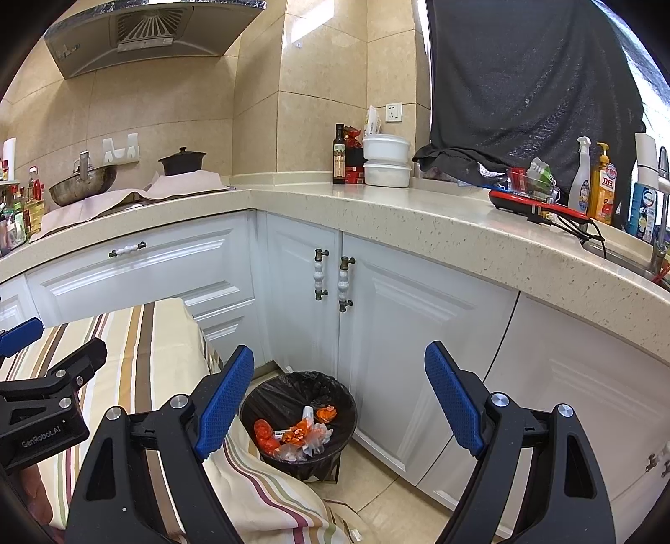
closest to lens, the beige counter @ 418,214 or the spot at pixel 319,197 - the beige counter @ 418,214
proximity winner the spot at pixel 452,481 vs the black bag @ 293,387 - the spot at pixel 452,481
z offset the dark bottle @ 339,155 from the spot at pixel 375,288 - 39.1 cm
